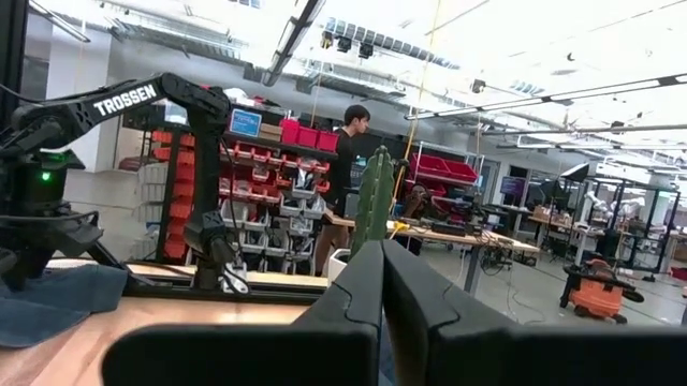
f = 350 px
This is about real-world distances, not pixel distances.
the point at (x=412, y=105) to the point at (x=257, y=238) straight line = 3.80 metres
depth separation the point at (x=24, y=159) to the point at (x=99, y=78) = 4.23 metres
nearest pick (the point at (x=385, y=123), the point at (x=257, y=238)) = The point at (x=257, y=238)
